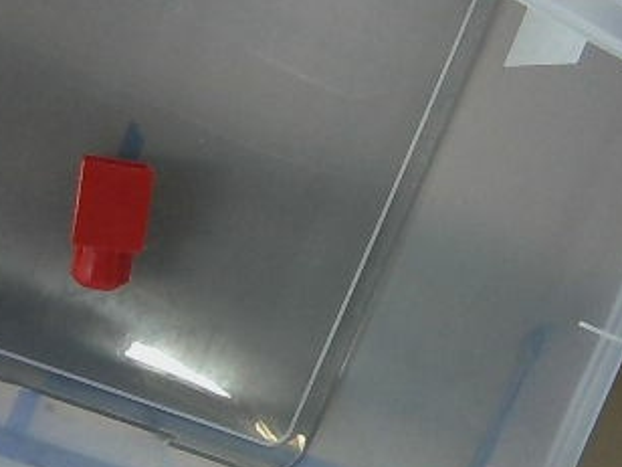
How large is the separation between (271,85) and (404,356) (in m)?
0.145

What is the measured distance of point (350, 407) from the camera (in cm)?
47.9

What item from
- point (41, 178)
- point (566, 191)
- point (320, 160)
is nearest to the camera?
point (566, 191)

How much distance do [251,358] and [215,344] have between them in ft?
0.066

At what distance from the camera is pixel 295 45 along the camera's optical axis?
1.468 ft

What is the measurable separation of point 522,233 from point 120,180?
17.3 cm

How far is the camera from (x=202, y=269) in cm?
45.3

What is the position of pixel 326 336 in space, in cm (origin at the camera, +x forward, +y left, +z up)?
(47.6, -0.8, -5.2)

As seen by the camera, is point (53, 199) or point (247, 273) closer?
point (53, 199)

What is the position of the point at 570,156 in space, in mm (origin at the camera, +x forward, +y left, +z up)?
(385, -107, 32)

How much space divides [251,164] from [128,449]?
14.5 cm

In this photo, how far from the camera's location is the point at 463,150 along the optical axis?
46.5 centimetres

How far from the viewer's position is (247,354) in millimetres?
467

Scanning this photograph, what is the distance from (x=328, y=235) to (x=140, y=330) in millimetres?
103

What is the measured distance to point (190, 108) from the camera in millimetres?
439

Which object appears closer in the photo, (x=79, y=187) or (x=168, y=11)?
(x=79, y=187)

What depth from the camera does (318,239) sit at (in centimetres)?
46.7

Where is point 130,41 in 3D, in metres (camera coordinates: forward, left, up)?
(0.427, 0.083, 0.089)

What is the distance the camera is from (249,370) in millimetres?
468

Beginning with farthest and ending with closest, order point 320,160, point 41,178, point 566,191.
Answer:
point 320,160, point 41,178, point 566,191

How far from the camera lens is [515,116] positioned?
430mm

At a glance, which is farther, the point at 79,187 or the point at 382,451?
the point at 382,451

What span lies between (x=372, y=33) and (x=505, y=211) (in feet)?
0.371
